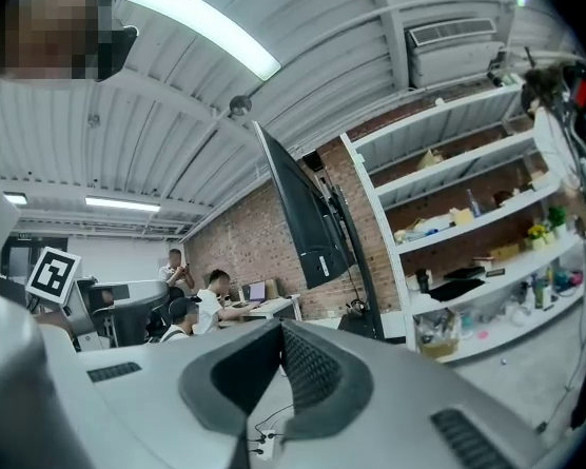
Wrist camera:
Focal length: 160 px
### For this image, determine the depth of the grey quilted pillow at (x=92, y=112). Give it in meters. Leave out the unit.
not found

